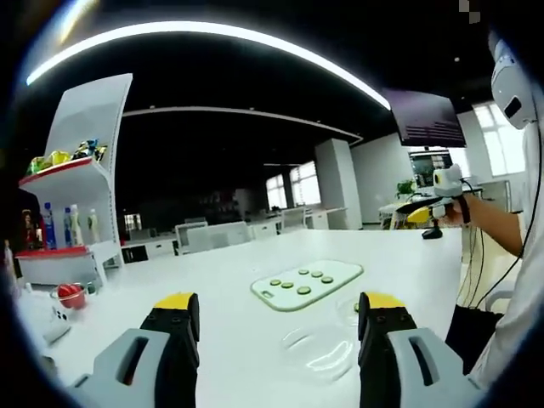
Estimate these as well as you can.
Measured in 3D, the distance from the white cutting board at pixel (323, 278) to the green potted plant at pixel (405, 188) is 2834 mm.
